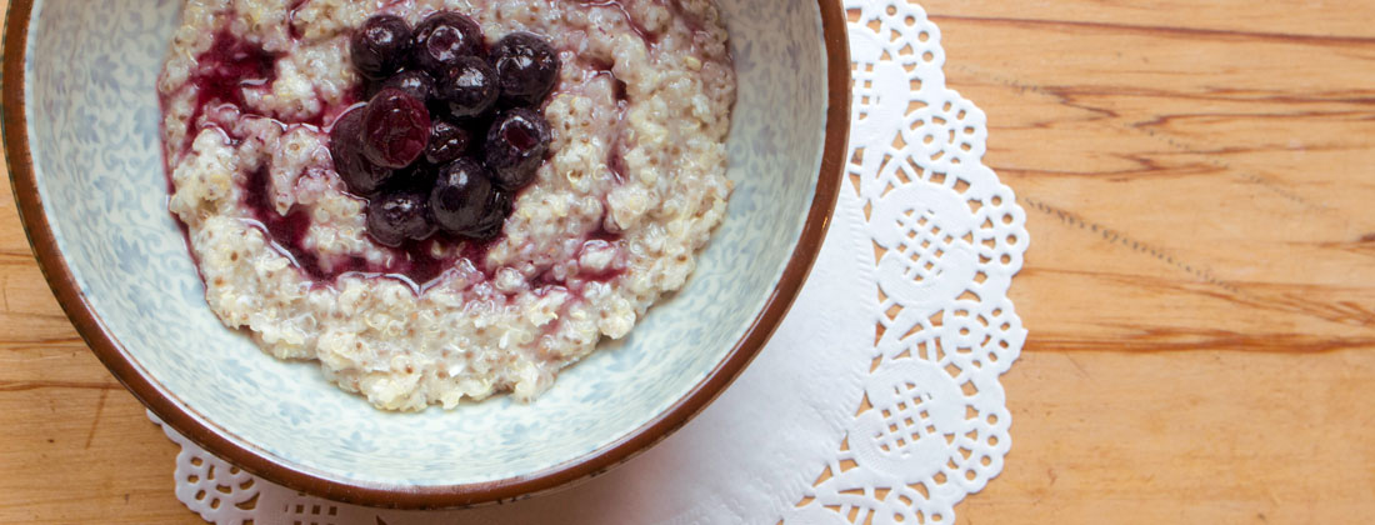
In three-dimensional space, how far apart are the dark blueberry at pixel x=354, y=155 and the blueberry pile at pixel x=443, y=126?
1.6 cm
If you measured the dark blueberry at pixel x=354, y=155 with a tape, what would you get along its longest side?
1.4 cm
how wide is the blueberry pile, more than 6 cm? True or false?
false
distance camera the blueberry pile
23.4 cm
